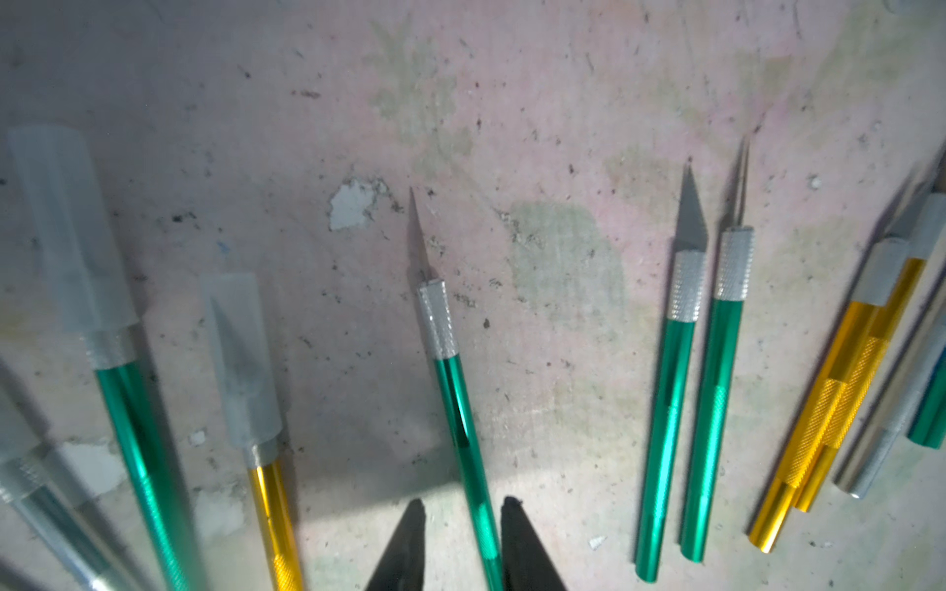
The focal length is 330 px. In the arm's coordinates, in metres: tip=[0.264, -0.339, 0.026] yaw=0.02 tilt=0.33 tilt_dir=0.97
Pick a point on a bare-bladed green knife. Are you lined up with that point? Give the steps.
Bare-bladed green knife: at (450, 389)
Where the gripper would land: (457, 480)
Offset right in the picture ≈ -0.002 m
Offset up in the picture ≈ 0.029 m
Picture right, in the arm's axes = (cos(yaw), sin(yaw)) = (cos(0.02), sin(0.02)) = (1.000, 0.020)
Picture up, in the arm's axes = (-sin(yaw), cos(yaw)) = (-0.020, 1.000)
Move = offset right · picture right + offset up · picture up = -0.002 · (1.000, 0.020) + 0.029 · (-0.020, 1.000) = (-0.003, 0.029) m
Target = tip + move = (0.264, -0.339) + (-0.003, 0.029) = (0.261, -0.310) m
Length of the move = √((-0.003)² + 0.029²) = 0.029 m
Lined up (within 0.02 m)? 0.029 ≥ 0.02, so no
